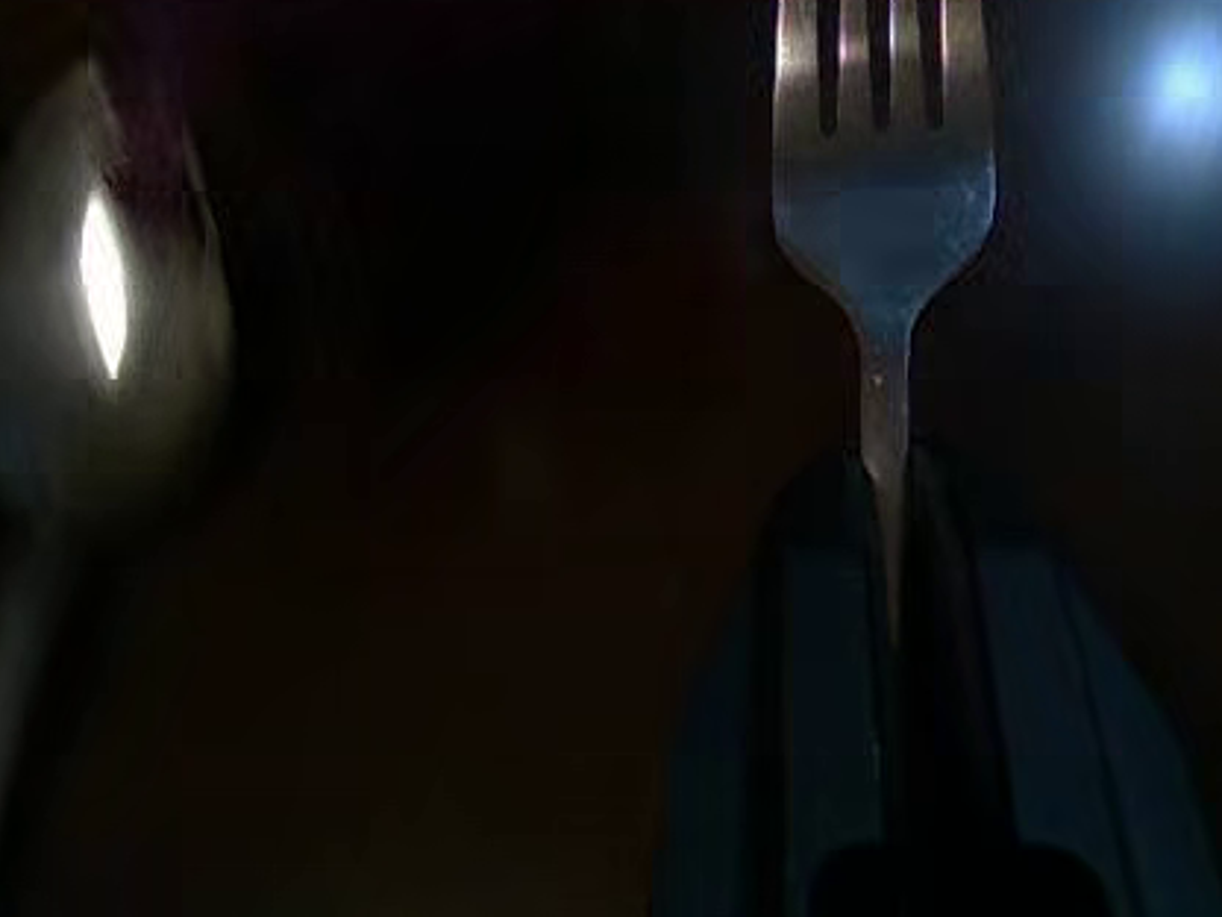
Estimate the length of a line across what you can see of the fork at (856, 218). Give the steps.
True size ≈ 2.2 cm
Opposite edges: (776, 218), (991, 218)
Size in the image = 991 − 776 = 215 px
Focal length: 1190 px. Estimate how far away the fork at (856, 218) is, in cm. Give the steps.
Depth = focal length × true size ÷ size in the image = 1190 × 2.2 ÷ 215 = 12.2 cm
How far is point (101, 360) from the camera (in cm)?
13.1
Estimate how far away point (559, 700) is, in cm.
12.7
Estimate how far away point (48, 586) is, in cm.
13.7
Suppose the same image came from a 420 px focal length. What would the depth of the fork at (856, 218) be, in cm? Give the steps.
Depth = focal length × true size ÷ size in the image = 420 × 2.2 ÷ 215 = 4.3 cm
